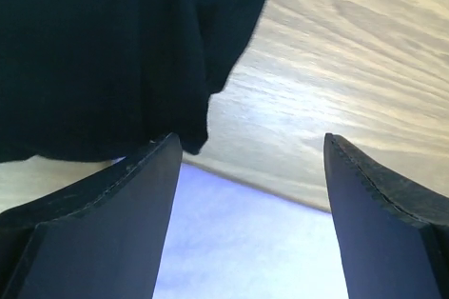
With respect to the gripper tips, the lateral displacement of the purple cloth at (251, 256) is 4 mm to the left.
Relative to the camera, the purple cloth sits at a depth of 242 mm.
